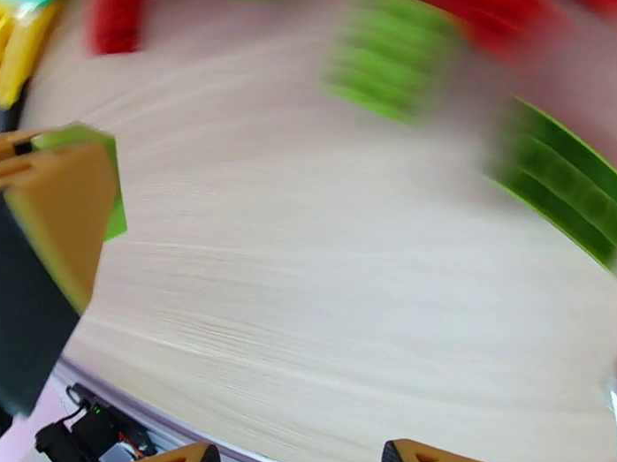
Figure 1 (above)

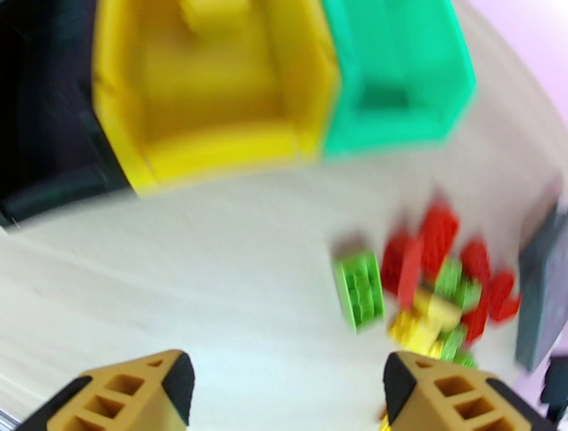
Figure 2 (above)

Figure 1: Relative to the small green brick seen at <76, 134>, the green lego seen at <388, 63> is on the right in the image.
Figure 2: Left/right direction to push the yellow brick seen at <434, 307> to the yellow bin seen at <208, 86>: left.
